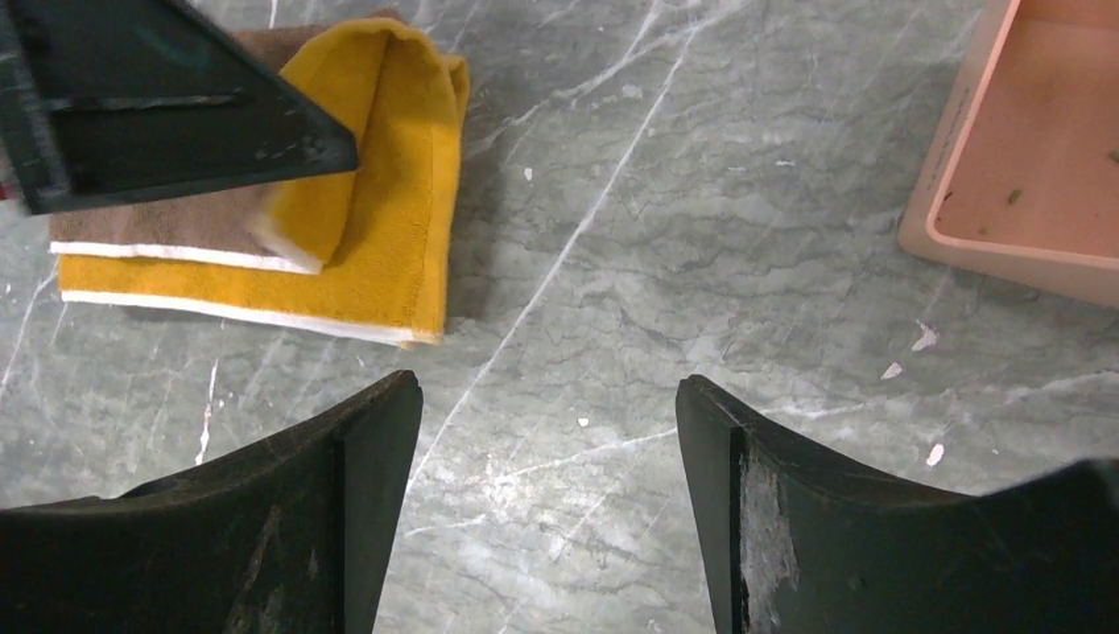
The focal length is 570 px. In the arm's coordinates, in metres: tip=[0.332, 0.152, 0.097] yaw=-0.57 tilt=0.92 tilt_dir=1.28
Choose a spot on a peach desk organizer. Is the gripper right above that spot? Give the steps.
Peach desk organizer: pixel (1012, 214)
Spot straight below the gripper: (632, 360)
Error right in the image ≈ 0.129 m
Error up in the image ≈ 0.051 m
Image right, in the arm's axes = (cos(yaw), sin(yaw)) = (cos(-0.57), sin(-0.57)) = (0.842, -0.540)
Image up, in the arm's axes = (-sin(yaw), cos(yaw)) = (0.540, 0.842)
Move = error right · image right + error up · image up = 0.129 · (0.842, -0.540) + 0.051 · (0.540, 0.842) = (0.136, -0.027) m
Target = tip + move = (0.332, 0.152) + (0.136, -0.027) = (0.468, 0.125) m
Distance to move = √(0.136² + (-0.027)²) = 0.139 m
Lined up (within 0.02 m)? 0.139 ≥ 0.02, so no
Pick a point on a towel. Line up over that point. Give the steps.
Towel: pixel (375, 297)
Spot straight below the gripper: (632, 360)
Error right in the image ≈ -0.108 m
Error up in the image ≈ 0.026 m
Image right, in the arm's axes = (cos(yaw), sin(yaw)) = (cos(-0.57), sin(-0.57)) = (0.842, -0.540)
Image up, in the arm's axes = (-sin(yaw), cos(yaw)) = (0.540, 0.842)
Move = error right · image right + error up · image up = -0.108 · (0.842, -0.540) + 0.026 · (0.540, 0.842) = (-0.077, 0.080) m
Target = tip + move = (0.332, 0.152) + (-0.077, 0.080) = (0.255, 0.232) m
Distance to move = √((-0.077)² + 0.080²) = 0.111 m
Lined up before moving (within 0.02 m)? 0.111 ≥ 0.02, so no
